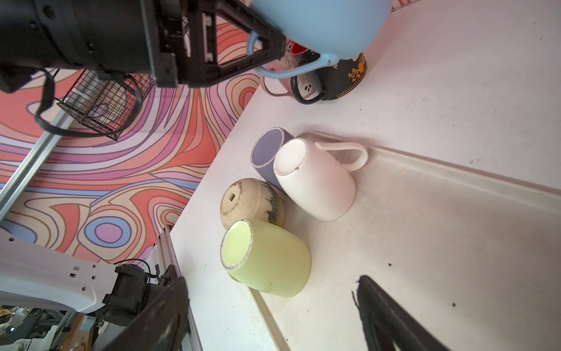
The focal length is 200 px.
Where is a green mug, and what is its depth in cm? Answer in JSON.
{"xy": [266, 259], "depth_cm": 22.3}
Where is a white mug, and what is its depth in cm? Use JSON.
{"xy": [316, 180], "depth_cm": 23.1}
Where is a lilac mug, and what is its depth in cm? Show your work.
Position in the image: (269, 143)
Opposite edges: (265, 180), (275, 127)
Apparent size = √((275 - 265)² + (180 - 127)²) = 54 px
True size ≈ 8.5 cm
Distance = focal length · true size / apparent size = 200 · 8.5 / 54 = 31.5 cm
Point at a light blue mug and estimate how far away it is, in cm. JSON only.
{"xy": [336, 27], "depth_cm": 15.8}
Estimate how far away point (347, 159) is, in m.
0.308
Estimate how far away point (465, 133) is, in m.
0.220
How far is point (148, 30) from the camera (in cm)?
11.1
